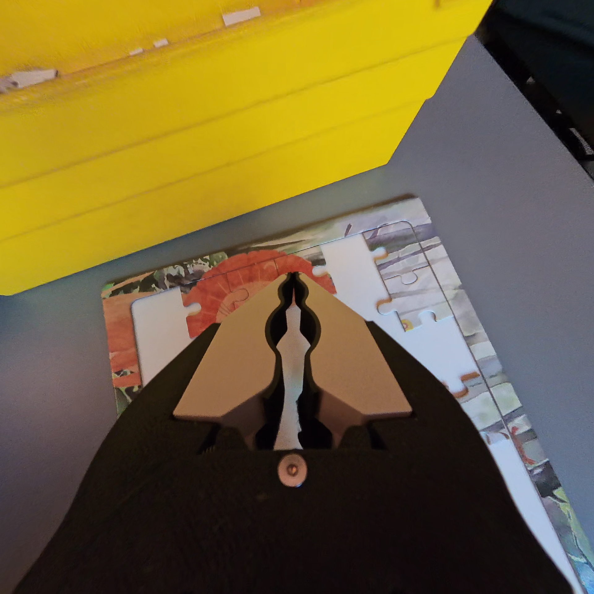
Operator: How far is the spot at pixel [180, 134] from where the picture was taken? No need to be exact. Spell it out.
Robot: Nine centimetres.
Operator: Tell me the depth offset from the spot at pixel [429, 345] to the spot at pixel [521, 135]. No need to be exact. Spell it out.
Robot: Three centimetres.
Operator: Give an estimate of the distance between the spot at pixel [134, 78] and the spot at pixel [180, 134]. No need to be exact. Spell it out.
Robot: Two centimetres.
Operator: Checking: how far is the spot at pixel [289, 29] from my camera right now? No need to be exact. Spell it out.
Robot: Seven centimetres.
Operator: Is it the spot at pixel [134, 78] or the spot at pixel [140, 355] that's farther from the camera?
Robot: The spot at pixel [140, 355].
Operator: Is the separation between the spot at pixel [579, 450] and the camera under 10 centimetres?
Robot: No.
